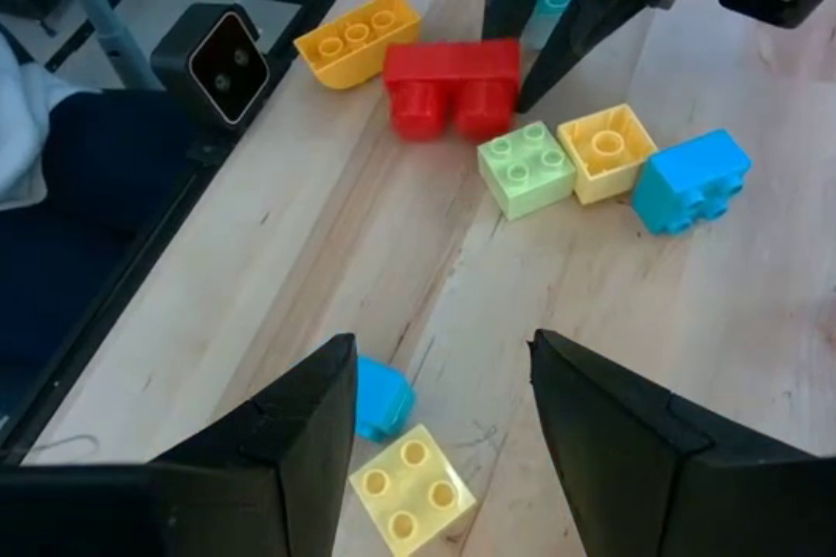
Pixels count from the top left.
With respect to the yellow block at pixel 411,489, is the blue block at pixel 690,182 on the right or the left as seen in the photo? right
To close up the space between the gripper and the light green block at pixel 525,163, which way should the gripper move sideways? right
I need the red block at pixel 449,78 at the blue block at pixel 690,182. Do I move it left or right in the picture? right
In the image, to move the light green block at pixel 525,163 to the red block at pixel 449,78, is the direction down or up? up
